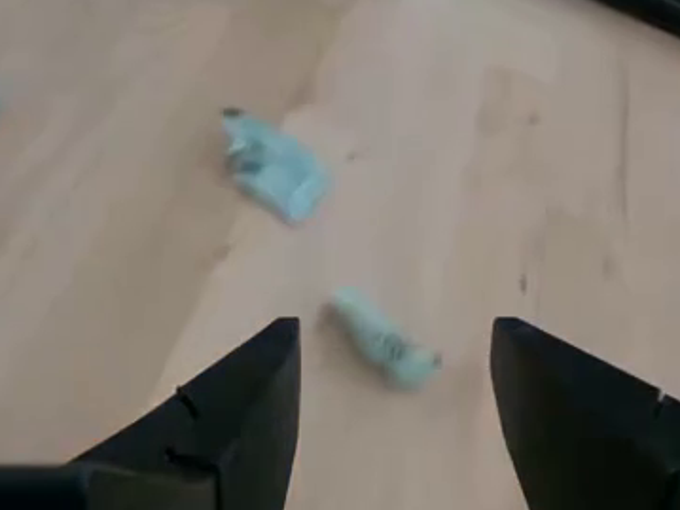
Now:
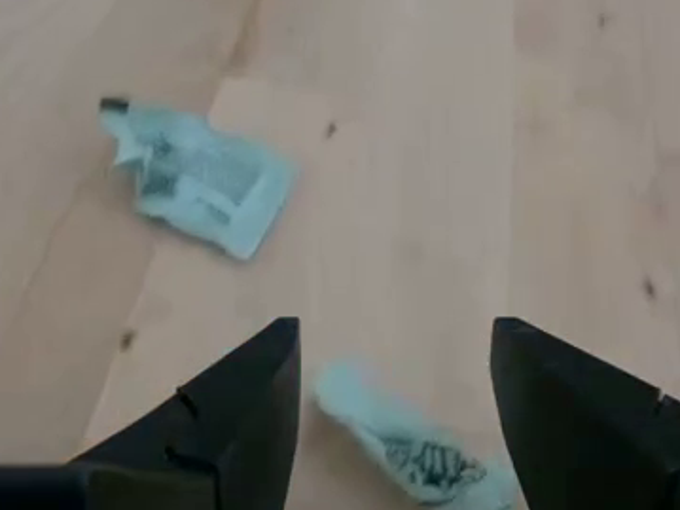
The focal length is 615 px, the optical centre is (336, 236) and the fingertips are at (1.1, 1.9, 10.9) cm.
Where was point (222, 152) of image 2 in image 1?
[290, 156]
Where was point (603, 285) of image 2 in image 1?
[497, 277]
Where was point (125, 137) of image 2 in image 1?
[237, 134]
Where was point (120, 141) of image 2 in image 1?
[233, 136]
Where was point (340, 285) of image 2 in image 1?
[347, 248]
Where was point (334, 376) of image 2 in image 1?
[341, 291]
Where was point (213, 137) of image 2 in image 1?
[286, 145]
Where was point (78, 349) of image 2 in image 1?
[186, 257]
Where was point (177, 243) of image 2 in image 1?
[255, 205]
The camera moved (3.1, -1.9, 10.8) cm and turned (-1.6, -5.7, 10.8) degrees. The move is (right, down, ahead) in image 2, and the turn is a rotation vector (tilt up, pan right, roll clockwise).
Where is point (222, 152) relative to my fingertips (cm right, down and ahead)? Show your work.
In image 1: (290, 156)
Lens distortion: small
With the camera's turn undone = (290, 156) rotated by (1.6, 5.7, -10.8) degrees = (335, 143)
Shift in x = 335 − 222 = 113 px
Pixels from centre = 335 − 336 = -1 px
Depth = (focal length × move right − pixels from centre × move ahead) / shift = (615 × 3.1 − (-1) × 10.8) / 113 = (1906.5 − (-10.8)) / 113 = 1917.3 / 113 = 17.0 cm
Right of the camera = (x − centre x) × depth / focal length = (222 − 336) × 17.0 / 615 = -3.2 cm
Down from the camera = (y − centre y) × depth / focal length = (152 − 236) × 17.0 / 615 = -2.3 cm
Offset = (right, down, depth) − fingertips = (-3.2, -2.3, 17.0) − (1.1, 1.9, 10.9) = (-4.3, -4.2, 6.1) cm
Between the fingers? no
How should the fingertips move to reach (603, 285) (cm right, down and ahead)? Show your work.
In image 1: (497, 277)
Lens distortion: small
With the camera's turn undone = (497, 277) rotated by (1.6, 5.7, -10.8) degrees = (567, 223)
Shift in y = 223 − 285 = -62 px
Pixels from centre = 223 − 236 = -13 px
Depth = (focal length × move down − pixels from centre × move ahead) / shift = (615 × (-1.9) − (-13) × 10.8) / (-62) = (-1168.5 − (-140.4)) / (-62) = -1028.1 / (-62) = 16.6 cm
Right of the camera = (x − centre x) × depth / focal length = (603 − 336) × 16.6 / 615 = 7.2 cm
Down from the camera = (y − centre y) × depth / focal length = (285 − 236) × 16.6 / 615 = 1.3 cm
Offset = (right, down, depth) − fingertips = (7.2, 1.3, 16.6) − (1.1, 1.9, 10.9) = (6.1, -0.6, 5.7) cm
Between the fingers? no
